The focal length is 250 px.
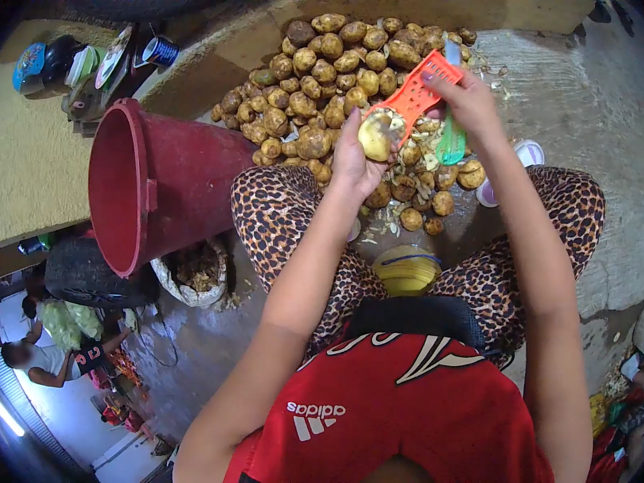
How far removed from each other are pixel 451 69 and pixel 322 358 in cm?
36.0

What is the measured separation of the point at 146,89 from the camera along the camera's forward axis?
54.4 centimetres

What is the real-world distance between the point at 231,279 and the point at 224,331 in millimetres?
345

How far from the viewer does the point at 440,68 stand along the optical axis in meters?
0.209

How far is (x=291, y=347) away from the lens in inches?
11.86

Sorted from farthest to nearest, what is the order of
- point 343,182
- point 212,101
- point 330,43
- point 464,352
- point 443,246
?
point 212,101
point 443,246
point 330,43
point 343,182
point 464,352

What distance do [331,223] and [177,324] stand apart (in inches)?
54.87

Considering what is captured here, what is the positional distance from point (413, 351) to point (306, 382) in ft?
0.372

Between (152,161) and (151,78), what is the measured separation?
0.425m

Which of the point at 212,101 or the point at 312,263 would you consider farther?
the point at 212,101

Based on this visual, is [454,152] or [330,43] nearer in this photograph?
[454,152]

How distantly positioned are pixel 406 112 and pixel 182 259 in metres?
1.023

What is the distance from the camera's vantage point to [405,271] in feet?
1.561

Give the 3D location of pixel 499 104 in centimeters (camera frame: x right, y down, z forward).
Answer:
(51.0, -39.9, 50.0)

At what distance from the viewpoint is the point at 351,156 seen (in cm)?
29.7

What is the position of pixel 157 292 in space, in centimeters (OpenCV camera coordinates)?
(-100.4, 31.0, 125.1)

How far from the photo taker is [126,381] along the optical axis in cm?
178.8

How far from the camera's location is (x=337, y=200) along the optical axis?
1.018 ft

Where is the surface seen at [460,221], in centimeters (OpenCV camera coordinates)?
(42.0, -6.0, 67.0)

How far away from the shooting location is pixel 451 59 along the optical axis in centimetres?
22.1

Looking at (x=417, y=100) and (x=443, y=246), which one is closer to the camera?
(x=417, y=100)

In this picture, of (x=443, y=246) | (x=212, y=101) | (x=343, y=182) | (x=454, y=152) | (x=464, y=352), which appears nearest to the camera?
(x=464, y=352)

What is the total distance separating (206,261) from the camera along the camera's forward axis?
903mm
